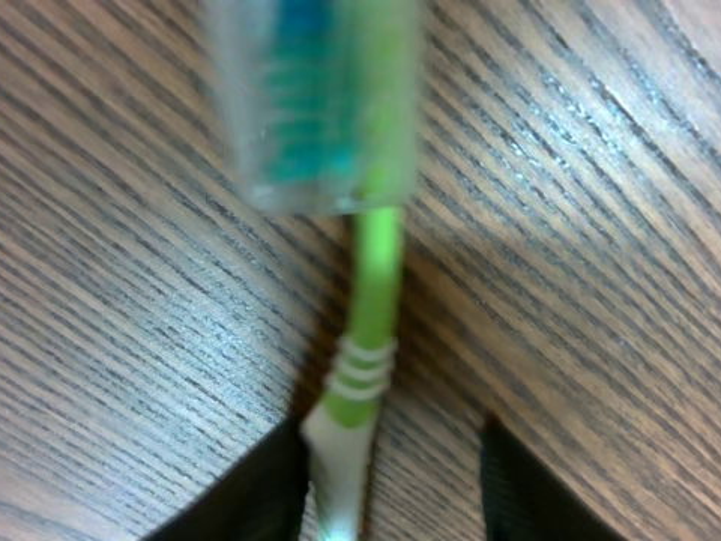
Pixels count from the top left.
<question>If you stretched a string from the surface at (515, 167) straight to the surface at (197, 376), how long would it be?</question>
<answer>Around 6.6 cm, point to point.</answer>
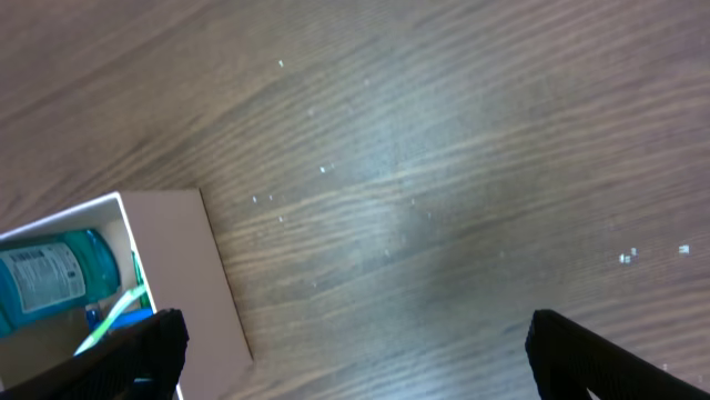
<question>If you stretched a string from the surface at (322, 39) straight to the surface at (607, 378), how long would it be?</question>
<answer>Around 33.5 cm, point to point.</answer>
